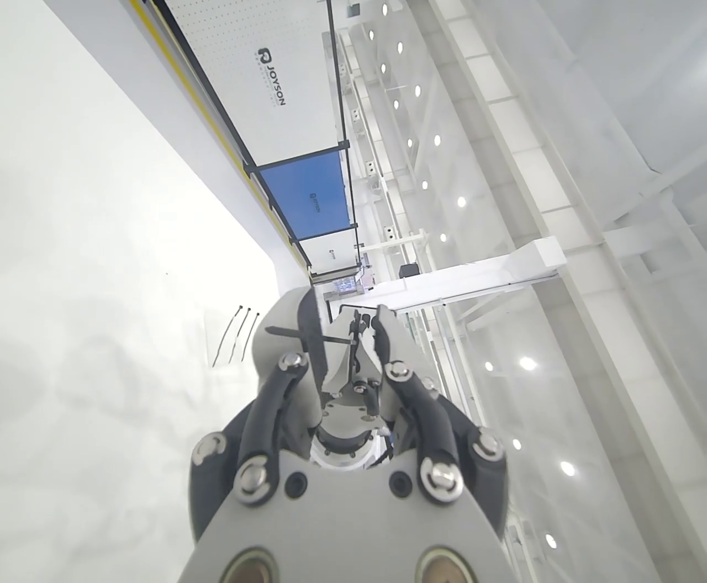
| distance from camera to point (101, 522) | 0.18 meters |
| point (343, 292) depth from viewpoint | 4.58 meters |
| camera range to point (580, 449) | 2.83 meters |
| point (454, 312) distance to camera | 4.98 meters |
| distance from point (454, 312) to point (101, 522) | 5.32 meters |
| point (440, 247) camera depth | 5.19 meters |
